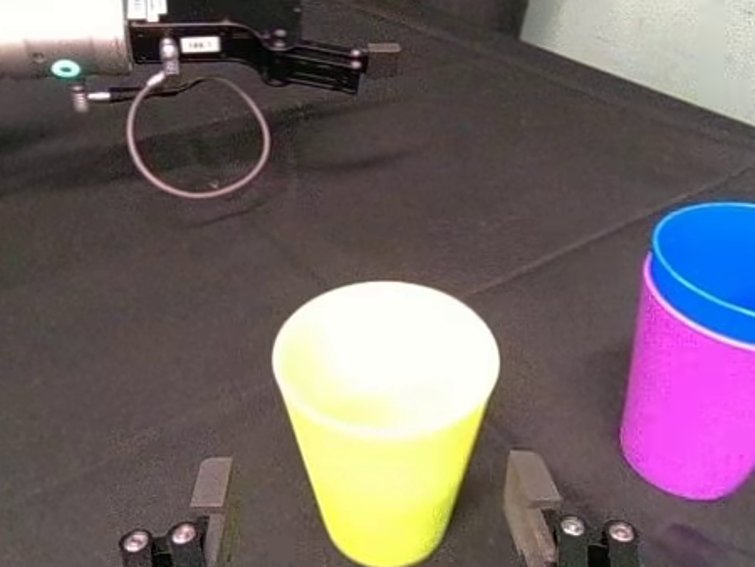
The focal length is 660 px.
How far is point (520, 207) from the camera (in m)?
0.40
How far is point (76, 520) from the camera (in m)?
0.24
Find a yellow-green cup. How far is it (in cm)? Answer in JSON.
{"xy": [386, 368], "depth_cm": 21.5}
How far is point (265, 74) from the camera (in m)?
0.38
